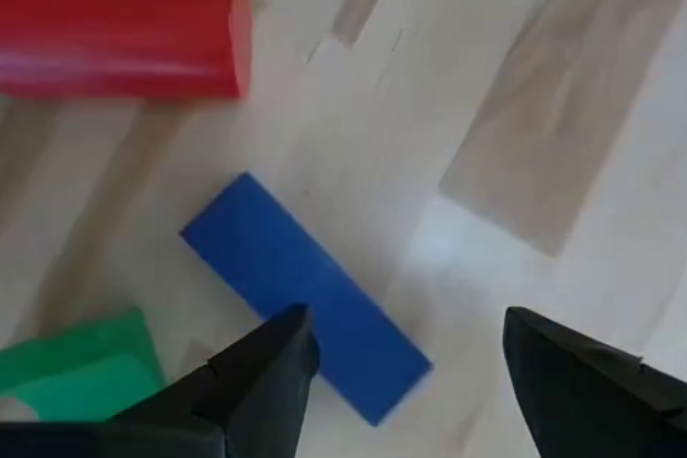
[request] whats the distance gripper tips -> the red cylinder
(in millimetres)
[reply] 104 mm
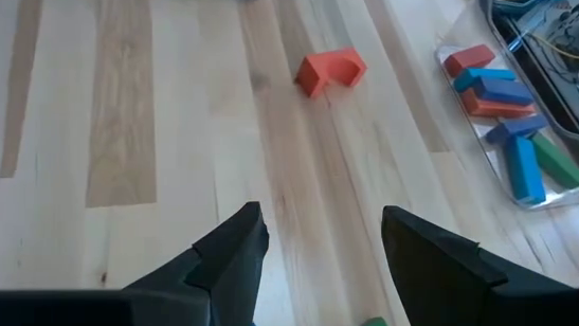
[request] whats the distance gripper tips -> the orange block at [338, 66]
(in millimetres)
[reply] 264 mm
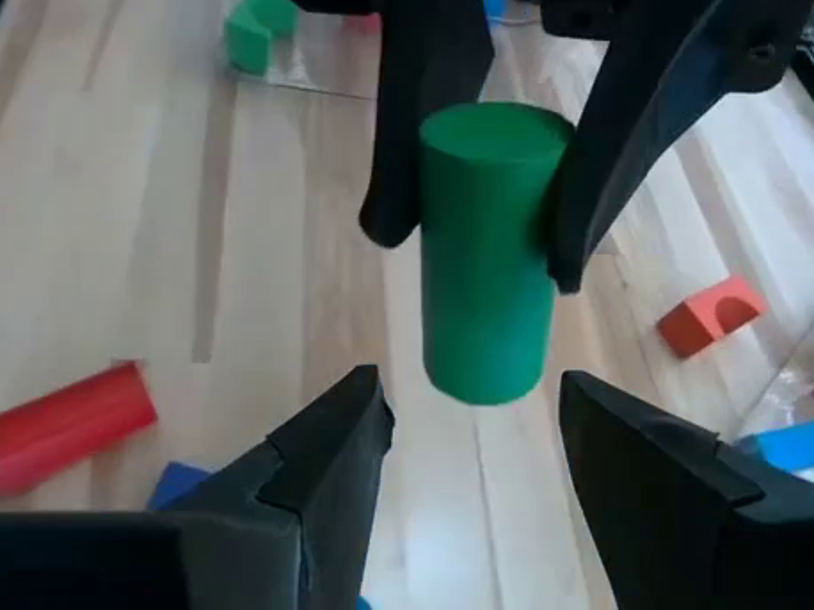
[request] whats the distance gripper tips -> the green cylinder at [493, 144]
(in millimetres)
[reply] 45 mm
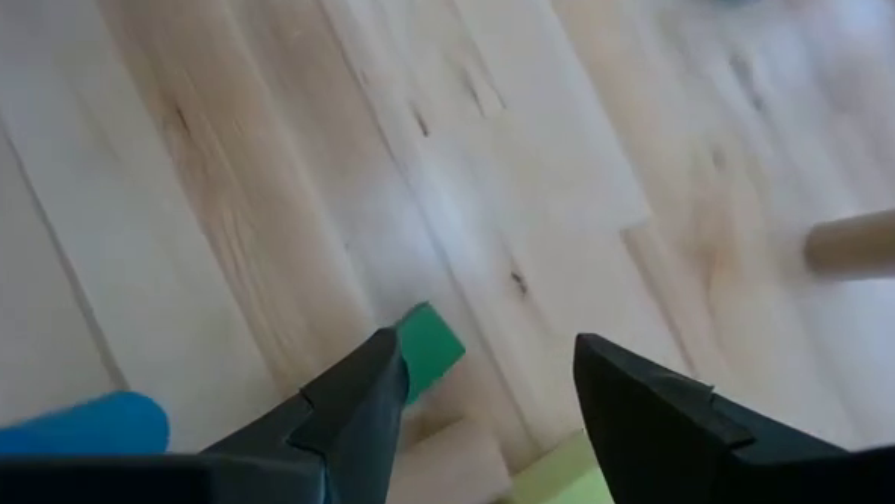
[request] whats the distance gripper tips -> the tan wooden cylinder at [867, 247]
(in millimetres)
[reply] 202 mm
